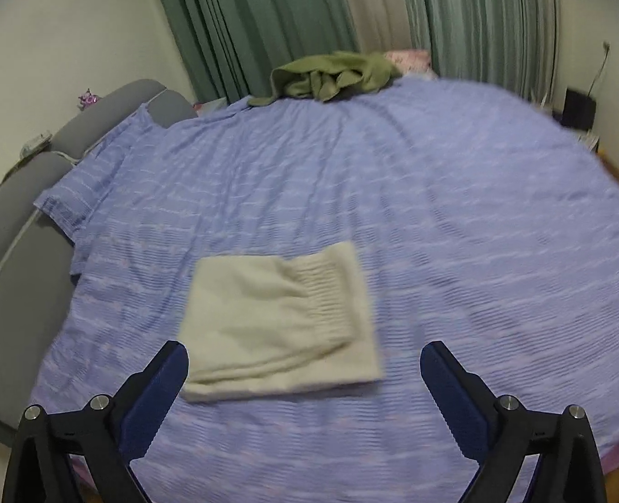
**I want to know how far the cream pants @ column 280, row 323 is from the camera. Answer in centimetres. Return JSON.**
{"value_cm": 41.6}

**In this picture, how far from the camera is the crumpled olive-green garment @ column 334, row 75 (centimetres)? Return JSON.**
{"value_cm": 113.6}

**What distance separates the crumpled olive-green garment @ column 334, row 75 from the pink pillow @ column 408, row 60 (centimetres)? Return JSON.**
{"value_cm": 84.9}

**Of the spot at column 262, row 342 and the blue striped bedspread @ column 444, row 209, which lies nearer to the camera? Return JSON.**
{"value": "spot at column 262, row 342"}

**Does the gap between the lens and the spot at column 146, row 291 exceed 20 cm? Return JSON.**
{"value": true}

